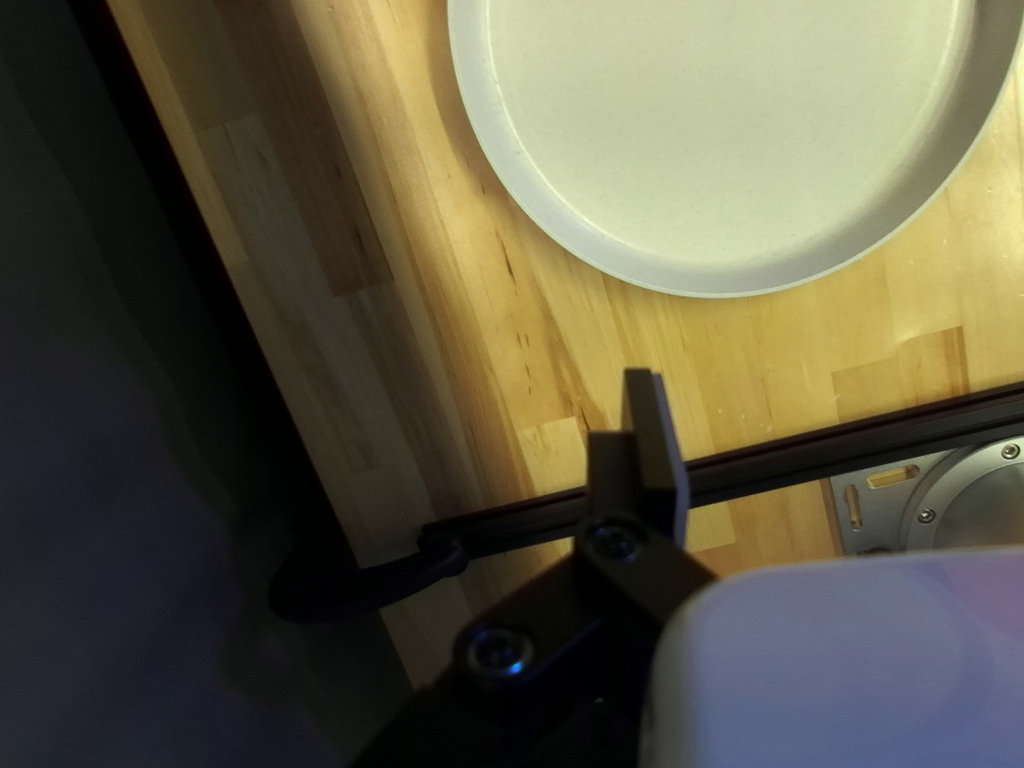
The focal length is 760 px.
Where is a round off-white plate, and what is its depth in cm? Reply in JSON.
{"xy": [722, 137], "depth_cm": 36.1}
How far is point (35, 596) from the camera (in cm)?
35.2
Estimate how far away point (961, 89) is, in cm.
34.5
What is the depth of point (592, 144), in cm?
36.3
